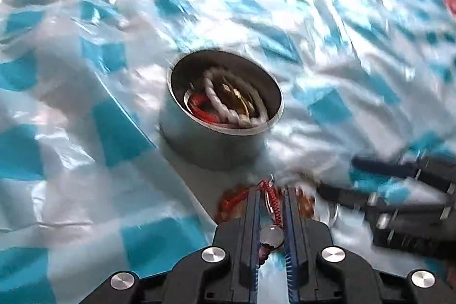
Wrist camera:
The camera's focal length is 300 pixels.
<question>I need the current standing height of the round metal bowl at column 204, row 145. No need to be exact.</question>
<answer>4cm.</answer>
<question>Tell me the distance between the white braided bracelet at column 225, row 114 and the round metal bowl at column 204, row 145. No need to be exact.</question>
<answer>4cm.</answer>
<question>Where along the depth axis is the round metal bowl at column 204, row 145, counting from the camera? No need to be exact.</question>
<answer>22cm.</answer>
